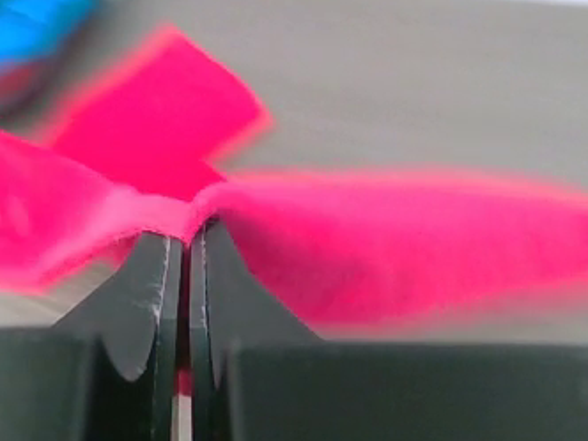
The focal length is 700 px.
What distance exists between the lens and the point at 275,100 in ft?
2.394

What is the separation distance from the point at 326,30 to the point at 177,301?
0.707m

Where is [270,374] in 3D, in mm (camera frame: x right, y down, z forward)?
(-1, 8, 36)

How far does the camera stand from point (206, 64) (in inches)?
30.15

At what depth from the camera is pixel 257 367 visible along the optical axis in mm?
37

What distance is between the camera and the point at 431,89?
0.698 metres

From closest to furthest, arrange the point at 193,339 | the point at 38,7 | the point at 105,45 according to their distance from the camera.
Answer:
the point at 193,339 < the point at 38,7 < the point at 105,45

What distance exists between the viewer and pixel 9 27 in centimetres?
75.0

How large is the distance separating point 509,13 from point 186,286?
705 millimetres

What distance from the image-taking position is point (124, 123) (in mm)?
750

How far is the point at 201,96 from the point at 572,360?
72.1 cm

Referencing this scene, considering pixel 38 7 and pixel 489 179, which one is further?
pixel 38 7

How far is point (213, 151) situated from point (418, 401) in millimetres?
685

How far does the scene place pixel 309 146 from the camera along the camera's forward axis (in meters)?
0.692

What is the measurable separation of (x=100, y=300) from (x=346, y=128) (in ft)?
2.020

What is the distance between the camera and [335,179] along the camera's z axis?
66.6cm

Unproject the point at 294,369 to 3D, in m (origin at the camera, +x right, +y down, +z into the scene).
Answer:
(0.000, 0.007, 0.035)

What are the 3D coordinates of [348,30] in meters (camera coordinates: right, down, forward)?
(0.059, -0.208, 0.759)

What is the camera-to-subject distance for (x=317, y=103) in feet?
2.351

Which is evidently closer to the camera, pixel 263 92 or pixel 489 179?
pixel 489 179

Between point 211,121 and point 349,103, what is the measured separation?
0.143m

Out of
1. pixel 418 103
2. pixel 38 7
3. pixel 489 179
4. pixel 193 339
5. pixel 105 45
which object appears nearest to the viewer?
pixel 193 339
